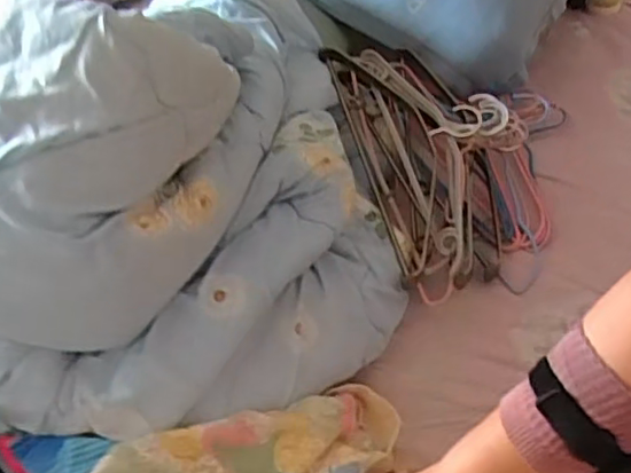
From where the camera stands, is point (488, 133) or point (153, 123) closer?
point (153, 123)

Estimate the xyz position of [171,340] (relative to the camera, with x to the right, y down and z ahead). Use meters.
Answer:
(-0.142, 0.102, 0.738)

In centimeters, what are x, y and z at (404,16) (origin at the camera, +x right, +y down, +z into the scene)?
(14.9, -36.7, 111.7)

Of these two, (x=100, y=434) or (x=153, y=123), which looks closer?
(x=153, y=123)

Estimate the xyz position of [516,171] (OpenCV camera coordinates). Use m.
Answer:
(0.314, -0.103, 1.050)

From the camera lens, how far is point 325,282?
0.827m

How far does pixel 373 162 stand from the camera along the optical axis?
1.021 meters

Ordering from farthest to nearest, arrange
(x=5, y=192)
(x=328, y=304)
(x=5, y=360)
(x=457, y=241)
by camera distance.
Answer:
(x=457, y=241), (x=328, y=304), (x=5, y=360), (x=5, y=192)

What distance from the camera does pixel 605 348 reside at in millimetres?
415

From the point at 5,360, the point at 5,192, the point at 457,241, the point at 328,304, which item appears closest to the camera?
the point at 5,192

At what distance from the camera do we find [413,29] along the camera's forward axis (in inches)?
43.84

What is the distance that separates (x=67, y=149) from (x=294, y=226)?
27.0 cm

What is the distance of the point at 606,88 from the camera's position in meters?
1.171

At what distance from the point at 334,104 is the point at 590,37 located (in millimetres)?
593

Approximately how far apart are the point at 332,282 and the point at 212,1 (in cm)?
46.7

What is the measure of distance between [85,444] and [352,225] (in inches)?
14.78

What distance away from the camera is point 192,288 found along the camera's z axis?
770 mm

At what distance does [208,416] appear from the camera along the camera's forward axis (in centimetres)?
76.1

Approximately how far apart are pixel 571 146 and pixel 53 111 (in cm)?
80.2

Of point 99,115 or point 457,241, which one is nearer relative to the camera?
point 99,115

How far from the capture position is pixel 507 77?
111.7 cm

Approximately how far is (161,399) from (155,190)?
0.212m

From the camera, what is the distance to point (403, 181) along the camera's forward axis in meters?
1.025
